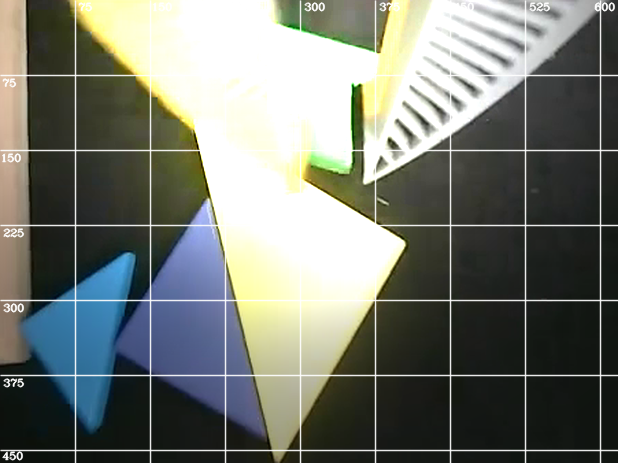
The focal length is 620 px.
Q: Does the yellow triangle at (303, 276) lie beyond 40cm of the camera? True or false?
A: False
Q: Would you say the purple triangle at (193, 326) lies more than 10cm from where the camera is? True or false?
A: True
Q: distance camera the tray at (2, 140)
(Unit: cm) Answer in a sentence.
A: Seen from the camera, the tray at (2, 140) lies at a depth of 17.3cm.
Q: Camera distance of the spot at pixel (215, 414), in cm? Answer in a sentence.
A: The image puts the spot at pixel (215, 414) at a depth of 16.9cm.
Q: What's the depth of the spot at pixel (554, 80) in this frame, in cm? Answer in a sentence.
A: From where the picture was taken, the spot at pixel (554, 80) is about 18.8cm away.
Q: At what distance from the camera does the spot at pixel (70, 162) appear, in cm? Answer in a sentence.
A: The spot at pixel (70, 162) appears at a camera distance of 17.9cm.
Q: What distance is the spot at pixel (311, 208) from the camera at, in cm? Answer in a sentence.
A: From the look of it, the spot at pixel (311, 208) is 17.6cm from the camera.
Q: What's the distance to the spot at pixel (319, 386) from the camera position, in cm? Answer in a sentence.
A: From the lens, the spot at pixel (319, 386) is about 17.0cm away.
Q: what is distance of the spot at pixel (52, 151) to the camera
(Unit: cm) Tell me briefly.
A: The scene depth at the spot at pixel (52, 151) is 17.9cm.
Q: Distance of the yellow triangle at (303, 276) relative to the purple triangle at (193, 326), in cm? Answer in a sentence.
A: A string stretched from the purple triangle at (193, 326) to the yellow triangle at (303, 276) would measure 3.3cm.
